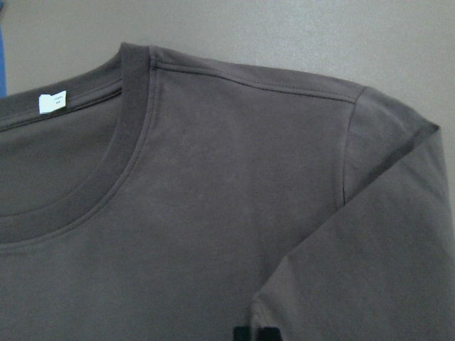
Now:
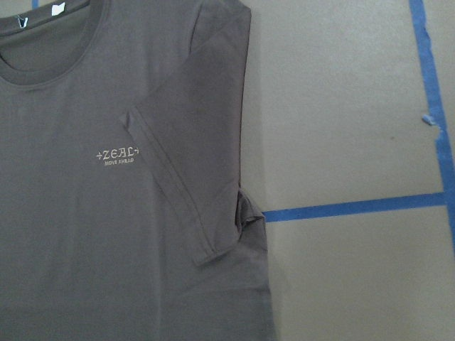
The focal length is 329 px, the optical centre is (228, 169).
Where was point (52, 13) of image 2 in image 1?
[41, 110]
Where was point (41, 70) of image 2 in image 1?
[21, 214]
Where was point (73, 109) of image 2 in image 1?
[98, 294]
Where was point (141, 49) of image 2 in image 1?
[233, 183]
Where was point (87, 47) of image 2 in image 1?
[120, 174]
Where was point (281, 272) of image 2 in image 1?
out of view
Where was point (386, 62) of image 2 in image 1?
out of view
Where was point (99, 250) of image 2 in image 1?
out of view
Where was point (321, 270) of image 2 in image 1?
out of view
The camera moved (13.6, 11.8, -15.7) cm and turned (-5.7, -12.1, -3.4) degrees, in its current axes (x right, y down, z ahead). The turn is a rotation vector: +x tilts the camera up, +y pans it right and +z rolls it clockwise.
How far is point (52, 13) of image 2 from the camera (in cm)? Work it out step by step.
Same point in image 1: (41, 110)
Lens distortion: small
Without the rotation = (41, 110) rotated by (5.7, 12.1, 3.4) degrees = (125, 74)
Disparity in x = 125 - 52 = 73 px
Pixels from centre = 125 - 228 = -103 px
Depth = (focal length * move right - pixels from centre * move ahead) / disparity = (329 * 13.6 - (-103) * (-15.7)) / 73 = (4474.4 - 1617.1) / 73 = 2857.3 / 73 = 39.1 cm
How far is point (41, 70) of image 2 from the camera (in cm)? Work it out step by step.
Same point in image 1: (21, 214)
Lens distortion: small
Without the rotation = (21, 214) rotated by (5.7, 12.1, 3.4) degrees = (108, 169)
Disparity in y = 169 - 70 = 99 px
Pixels from centre = 169 - 169 = 0 px
Depth = (focal length * move down - pixels from centre * move ahead) / disparity = (329 * 11.8 - 0 * (-15.7)) / 99 = (3882.2 - 0) / 99 = 3882.2 / 99 = 39.2 cm
